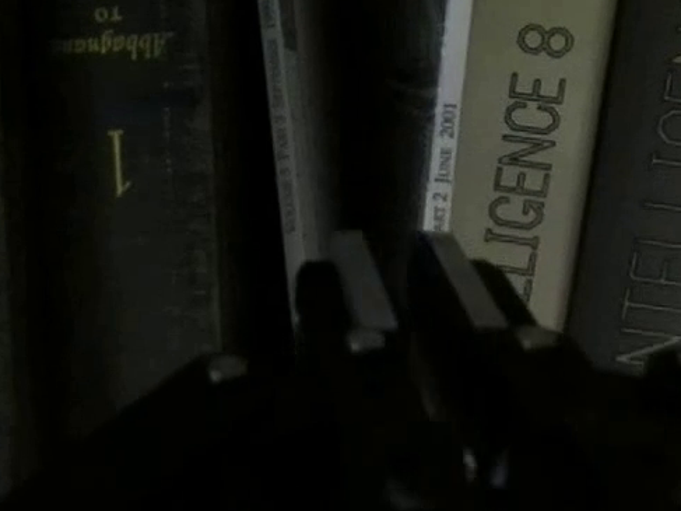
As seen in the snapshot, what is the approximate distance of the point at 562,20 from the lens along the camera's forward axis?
278 millimetres

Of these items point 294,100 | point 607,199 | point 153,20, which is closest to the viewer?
point 153,20

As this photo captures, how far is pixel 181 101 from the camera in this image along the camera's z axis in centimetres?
22.0

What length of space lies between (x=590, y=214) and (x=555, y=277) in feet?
0.067

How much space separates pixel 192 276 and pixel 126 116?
41mm

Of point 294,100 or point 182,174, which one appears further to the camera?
point 294,100

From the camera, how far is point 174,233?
224mm

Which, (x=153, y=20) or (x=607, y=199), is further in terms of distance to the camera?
(x=607, y=199)

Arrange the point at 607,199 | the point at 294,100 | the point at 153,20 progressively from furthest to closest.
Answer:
the point at 607,199
the point at 294,100
the point at 153,20

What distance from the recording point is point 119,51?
21.8cm

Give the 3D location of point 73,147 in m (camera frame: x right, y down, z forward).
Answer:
(-0.064, -0.026, 0.223)

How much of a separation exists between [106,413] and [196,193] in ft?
0.190

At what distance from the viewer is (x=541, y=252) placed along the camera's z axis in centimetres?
28.7

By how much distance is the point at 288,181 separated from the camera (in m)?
0.256

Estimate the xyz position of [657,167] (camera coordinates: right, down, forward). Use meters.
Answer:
(0.087, -0.025, 0.280)

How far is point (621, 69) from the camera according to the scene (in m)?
0.280

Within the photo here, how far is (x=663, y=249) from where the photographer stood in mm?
284

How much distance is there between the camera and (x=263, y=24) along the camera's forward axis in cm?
25.4

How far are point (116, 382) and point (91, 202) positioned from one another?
44mm

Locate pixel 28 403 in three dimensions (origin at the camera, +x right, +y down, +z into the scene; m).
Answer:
(-0.074, 0.035, 0.221)

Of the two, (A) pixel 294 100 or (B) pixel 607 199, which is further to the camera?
(B) pixel 607 199

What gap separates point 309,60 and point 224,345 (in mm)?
93

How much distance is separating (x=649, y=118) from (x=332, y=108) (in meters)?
0.090
